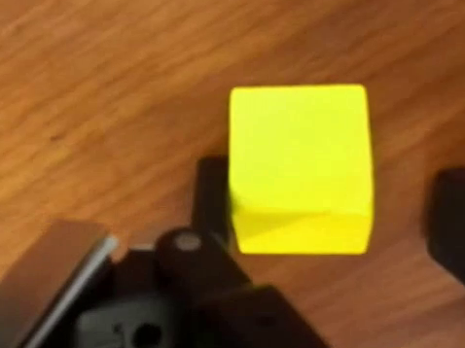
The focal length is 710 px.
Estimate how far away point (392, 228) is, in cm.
16.4
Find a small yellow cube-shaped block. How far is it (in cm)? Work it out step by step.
Location: (300, 160)
Edge pixels: (301, 86), (301, 254)
Size in the image = 254 − 86 = 168 px
Physical size ≈ 3.6 cm
Distance from the camera = focal length × physical size / size in the image = 710 × 3.6 / 168 = 15.2 cm
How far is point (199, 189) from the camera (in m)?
0.147
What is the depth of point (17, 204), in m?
0.174
